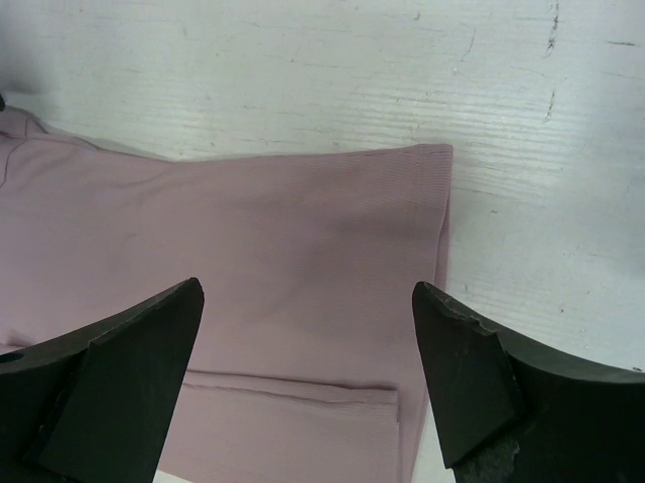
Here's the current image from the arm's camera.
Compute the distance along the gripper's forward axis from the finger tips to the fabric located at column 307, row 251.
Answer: 7.9 centimetres
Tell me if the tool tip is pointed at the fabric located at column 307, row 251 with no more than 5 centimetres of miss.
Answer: No
